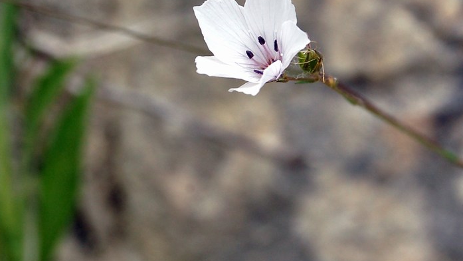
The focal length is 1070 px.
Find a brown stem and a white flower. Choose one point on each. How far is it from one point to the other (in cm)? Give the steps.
Brown stem: at (14, 0), depth ≈ 20.8 cm
White flower: at (250, 36), depth ≈ 19.8 cm
Offset across the image ≈ 4.7 cm
Depth offset = 20.8 - 19.8 = 1.0 cm
Distance = sqrt(offset across the image^2 + depth offset^2) = sqrt(4.7^2 + 1.0^2) = 4.8 cm
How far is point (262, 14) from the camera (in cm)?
19.5
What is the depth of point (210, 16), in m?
0.197
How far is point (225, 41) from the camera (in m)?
0.197
